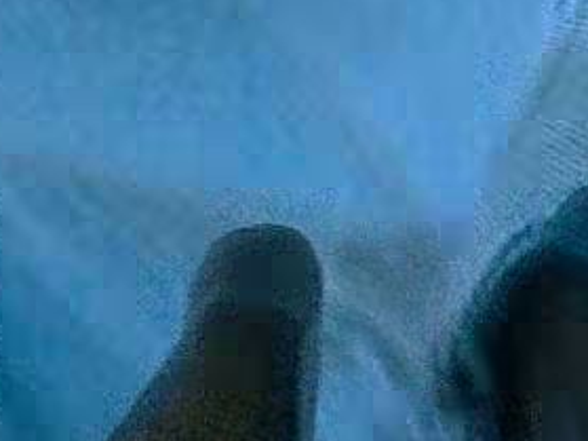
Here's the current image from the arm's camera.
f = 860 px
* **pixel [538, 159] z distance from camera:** 3 in
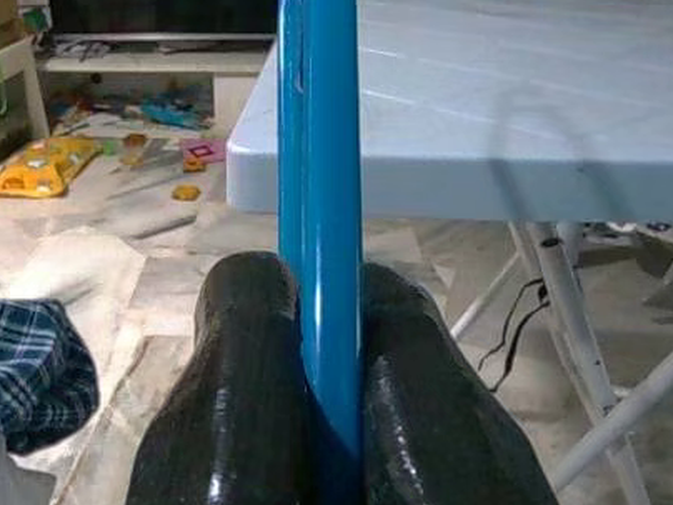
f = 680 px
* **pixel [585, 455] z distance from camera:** 30 in
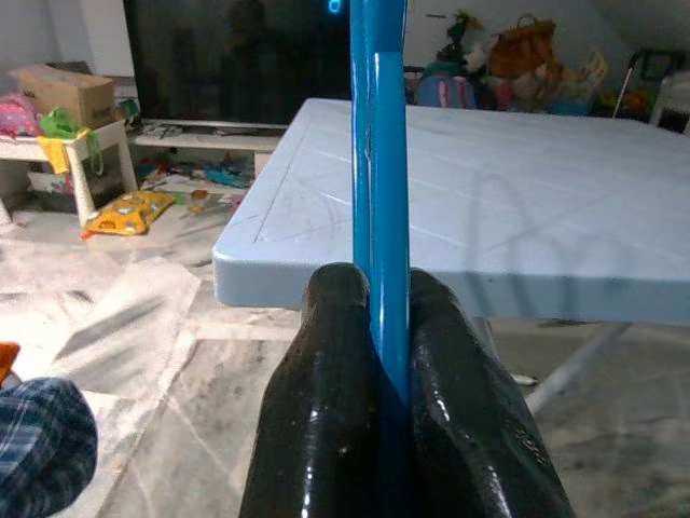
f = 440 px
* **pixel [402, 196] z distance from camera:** 3 in
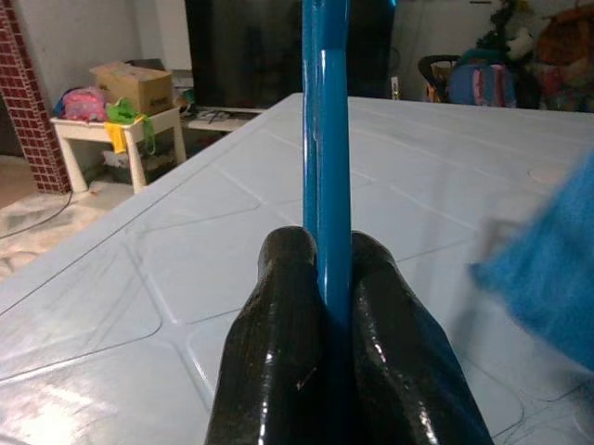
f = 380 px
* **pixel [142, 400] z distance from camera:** 6 in
